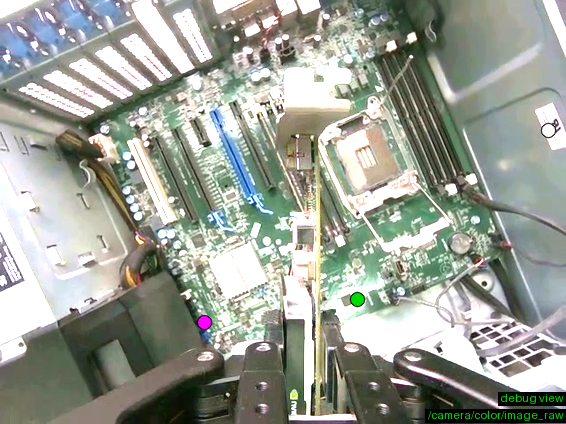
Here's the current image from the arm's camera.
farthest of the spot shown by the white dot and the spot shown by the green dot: the spot shown by the green dot
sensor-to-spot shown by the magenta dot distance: 0.345 metres
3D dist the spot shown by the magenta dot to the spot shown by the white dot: 0.326 metres
